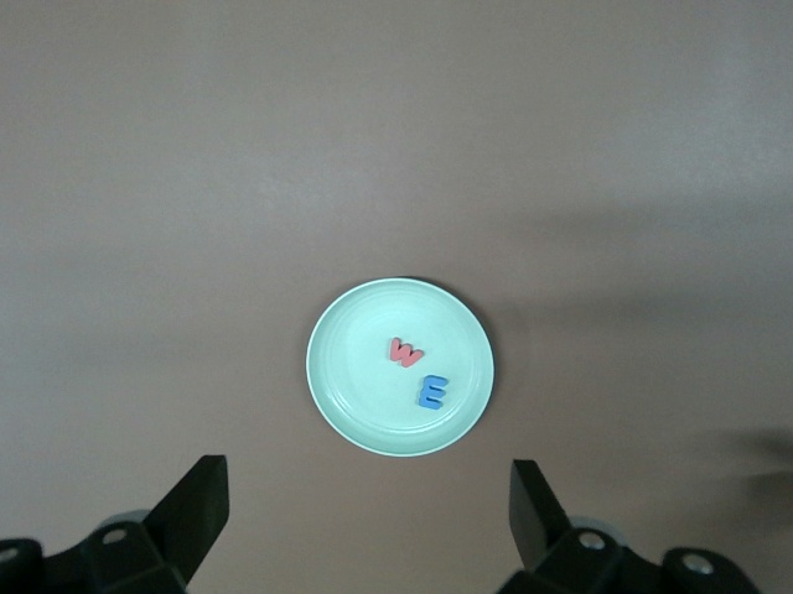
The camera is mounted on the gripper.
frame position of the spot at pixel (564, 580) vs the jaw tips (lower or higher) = lower
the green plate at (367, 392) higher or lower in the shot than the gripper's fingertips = higher
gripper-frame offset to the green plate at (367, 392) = left 27 millimeters / down 73 millimeters / forward 373 millimeters
